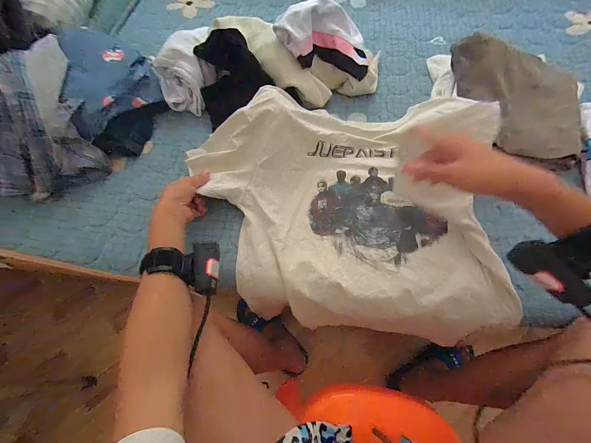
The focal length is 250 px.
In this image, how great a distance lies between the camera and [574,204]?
237mm

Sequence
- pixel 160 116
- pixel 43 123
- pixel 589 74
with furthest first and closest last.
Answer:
pixel 589 74
pixel 160 116
pixel 43 123

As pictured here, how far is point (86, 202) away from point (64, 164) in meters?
0.081

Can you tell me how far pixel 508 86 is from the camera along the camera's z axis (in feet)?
1.686

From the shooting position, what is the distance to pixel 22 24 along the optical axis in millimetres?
506

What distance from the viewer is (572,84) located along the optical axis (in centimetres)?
50.9

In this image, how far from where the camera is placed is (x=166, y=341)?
27.5cm

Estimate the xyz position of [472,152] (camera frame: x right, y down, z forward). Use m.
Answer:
(0.205, -0.080, 0.291)

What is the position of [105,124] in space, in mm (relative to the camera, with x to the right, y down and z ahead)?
(-392, -199, 518)

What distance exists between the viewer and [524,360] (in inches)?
16.92

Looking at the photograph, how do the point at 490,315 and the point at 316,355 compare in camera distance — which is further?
the point at 316,355

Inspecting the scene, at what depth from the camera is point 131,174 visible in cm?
54.7

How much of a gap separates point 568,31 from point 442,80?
492 millimetres

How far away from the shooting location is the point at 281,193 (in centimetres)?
49.8

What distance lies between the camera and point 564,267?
0.248 m

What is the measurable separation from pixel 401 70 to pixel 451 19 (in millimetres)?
288

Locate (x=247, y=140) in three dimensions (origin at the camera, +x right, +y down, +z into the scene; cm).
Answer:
(-9.2, -15.6, 48.4)

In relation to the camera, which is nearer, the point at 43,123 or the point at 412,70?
the point at 43,123

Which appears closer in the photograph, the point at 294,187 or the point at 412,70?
the point at 294,187

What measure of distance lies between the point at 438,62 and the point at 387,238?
1.624ft

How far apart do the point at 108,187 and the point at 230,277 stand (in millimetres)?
330

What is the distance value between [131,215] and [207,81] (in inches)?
13.69

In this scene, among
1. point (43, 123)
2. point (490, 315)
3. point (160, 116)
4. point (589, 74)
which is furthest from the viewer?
point (589, 74)
